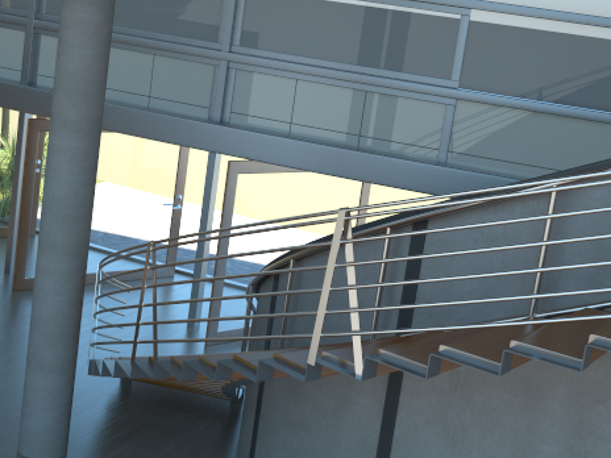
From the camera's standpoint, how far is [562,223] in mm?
6314

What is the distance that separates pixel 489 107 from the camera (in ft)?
37.5

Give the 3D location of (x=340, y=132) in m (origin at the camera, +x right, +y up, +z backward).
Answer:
(0.36, 0.99, -11.93)

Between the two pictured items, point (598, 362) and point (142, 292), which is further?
point (142, 292)

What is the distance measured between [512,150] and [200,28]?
139 inches

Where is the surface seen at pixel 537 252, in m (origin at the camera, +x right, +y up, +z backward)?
(1.27, -0.13, -6.42)

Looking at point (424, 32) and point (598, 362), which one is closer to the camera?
point (598, 362)

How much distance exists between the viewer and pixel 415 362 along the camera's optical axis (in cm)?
556

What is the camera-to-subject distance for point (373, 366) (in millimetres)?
5671

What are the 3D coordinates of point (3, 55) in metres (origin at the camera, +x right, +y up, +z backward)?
(-3.52, 2.02, -13.53)

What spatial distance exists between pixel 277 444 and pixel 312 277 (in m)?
1.31

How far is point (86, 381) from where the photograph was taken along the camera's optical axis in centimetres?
1072

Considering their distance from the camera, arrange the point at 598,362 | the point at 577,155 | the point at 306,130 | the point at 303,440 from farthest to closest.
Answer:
the point at 306,130 → the point at 577,155 → the point at 303,440 → the point at 598,362

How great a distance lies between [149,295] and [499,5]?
538cm

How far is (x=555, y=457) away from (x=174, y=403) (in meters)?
4.78

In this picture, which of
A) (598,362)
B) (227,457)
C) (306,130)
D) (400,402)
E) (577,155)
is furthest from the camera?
(306,130)

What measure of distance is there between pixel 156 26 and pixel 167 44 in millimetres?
271

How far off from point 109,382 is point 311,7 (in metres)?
4.26

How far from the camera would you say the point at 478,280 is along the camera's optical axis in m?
6.68

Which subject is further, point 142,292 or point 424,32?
point 424,32

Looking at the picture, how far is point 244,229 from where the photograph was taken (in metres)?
12.2

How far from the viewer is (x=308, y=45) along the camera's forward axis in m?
11.9

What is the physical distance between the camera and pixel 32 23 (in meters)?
13.2
